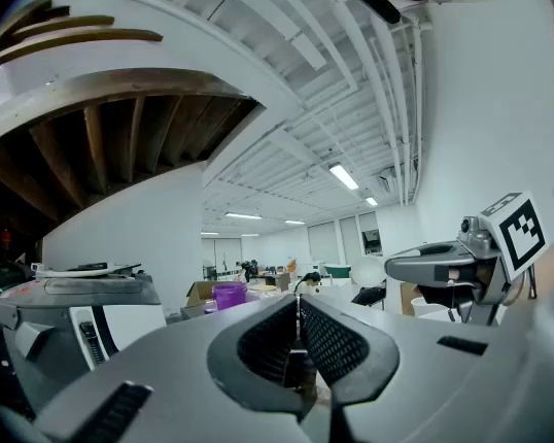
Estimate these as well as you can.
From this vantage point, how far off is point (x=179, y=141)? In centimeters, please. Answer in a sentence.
From the lens, point (x=179, y=141) is about 131.5 centimeters away.

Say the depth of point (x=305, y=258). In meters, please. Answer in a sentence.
The estimated depth of point (x=305, y=258) from the camera is 4.855 meters.

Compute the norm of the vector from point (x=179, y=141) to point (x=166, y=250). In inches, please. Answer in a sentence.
Taking depth into account, point (x=179, y=141) and point (x=166, y=250) are 47.6 inches apart.

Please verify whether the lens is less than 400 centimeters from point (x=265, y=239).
no

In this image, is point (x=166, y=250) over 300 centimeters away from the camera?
no

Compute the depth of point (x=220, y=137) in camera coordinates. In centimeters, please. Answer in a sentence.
The distance between the lens and point (x=220, y=137) is 175.8 centimeters.

